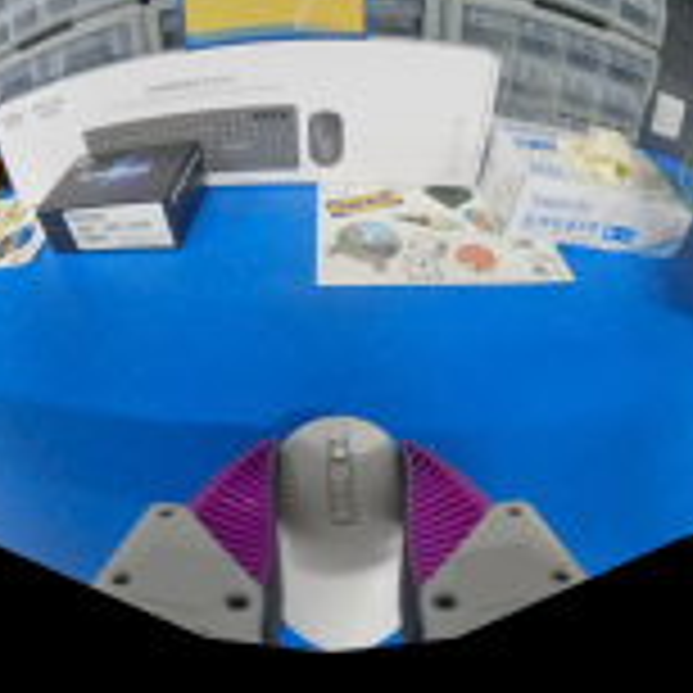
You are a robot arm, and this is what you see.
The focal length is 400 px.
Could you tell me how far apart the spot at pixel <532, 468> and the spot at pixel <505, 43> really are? It comes to 37.3 cm.
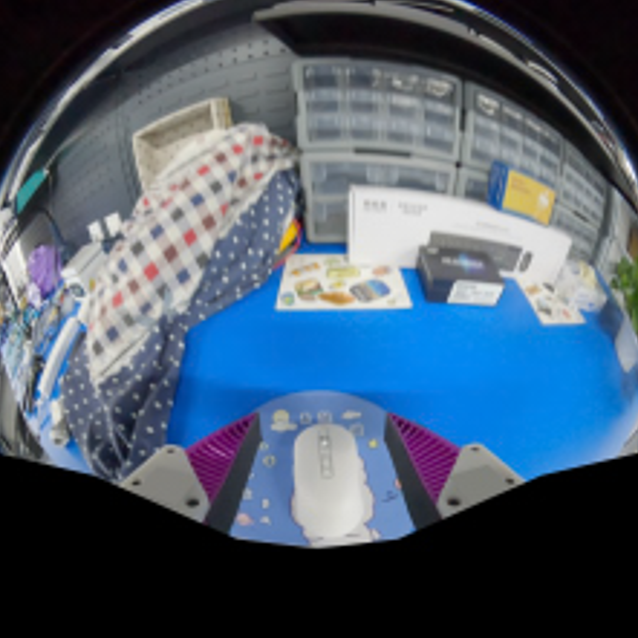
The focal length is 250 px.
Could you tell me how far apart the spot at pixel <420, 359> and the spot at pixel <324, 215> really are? It comes to 30.9 cm.
